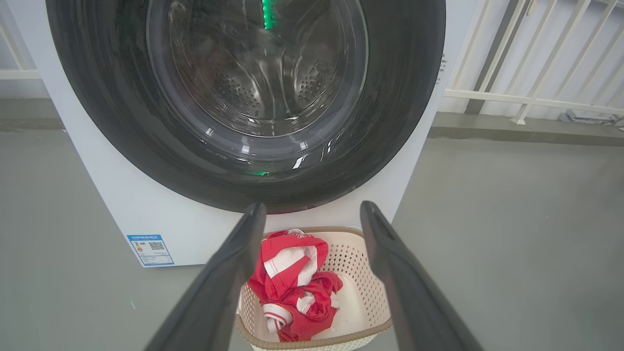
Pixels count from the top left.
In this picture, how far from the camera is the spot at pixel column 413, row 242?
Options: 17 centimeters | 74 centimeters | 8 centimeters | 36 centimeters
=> 74 centimeters
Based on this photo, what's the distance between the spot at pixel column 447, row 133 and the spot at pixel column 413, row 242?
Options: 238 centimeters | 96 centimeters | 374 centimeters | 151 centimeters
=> 96 centimeters
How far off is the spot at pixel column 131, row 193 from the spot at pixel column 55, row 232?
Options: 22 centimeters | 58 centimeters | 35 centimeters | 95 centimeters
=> 35 centimeters
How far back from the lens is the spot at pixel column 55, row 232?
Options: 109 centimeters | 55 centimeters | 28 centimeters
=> 55 centimeters
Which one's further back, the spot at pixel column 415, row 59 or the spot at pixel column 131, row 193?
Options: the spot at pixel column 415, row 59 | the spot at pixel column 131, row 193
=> the spot at pixel column 131, row 193
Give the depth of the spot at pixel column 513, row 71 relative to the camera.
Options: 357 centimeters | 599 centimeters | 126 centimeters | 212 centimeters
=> 126 centimeters
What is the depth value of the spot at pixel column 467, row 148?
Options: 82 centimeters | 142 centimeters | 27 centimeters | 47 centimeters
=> 142 centimeters
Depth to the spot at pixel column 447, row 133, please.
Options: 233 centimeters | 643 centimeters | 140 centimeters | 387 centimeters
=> 140 centimeters
